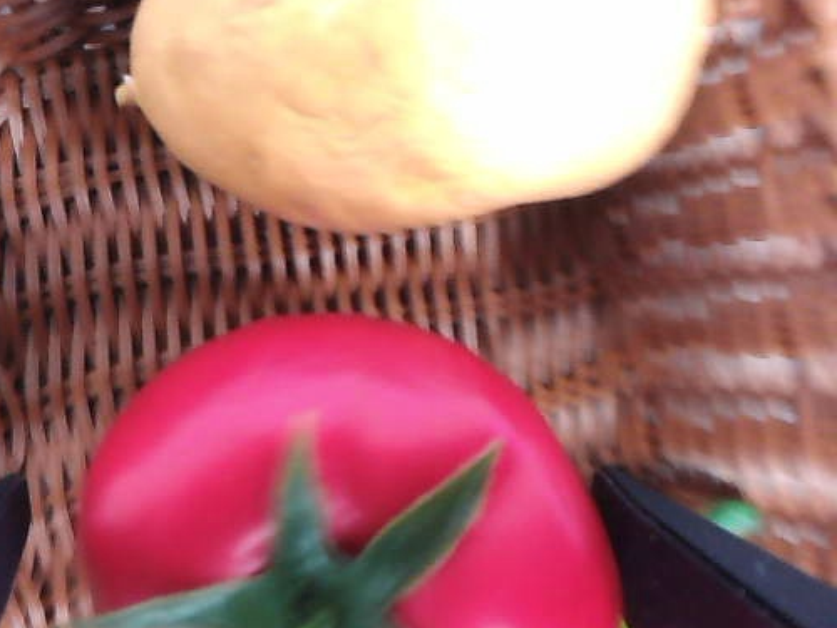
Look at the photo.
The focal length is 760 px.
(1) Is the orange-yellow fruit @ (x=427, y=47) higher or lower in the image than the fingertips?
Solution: higher
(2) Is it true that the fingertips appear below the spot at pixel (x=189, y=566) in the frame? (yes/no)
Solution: no
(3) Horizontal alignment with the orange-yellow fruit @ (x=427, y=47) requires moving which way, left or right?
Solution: right
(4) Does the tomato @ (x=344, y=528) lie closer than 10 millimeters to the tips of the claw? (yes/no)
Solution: no
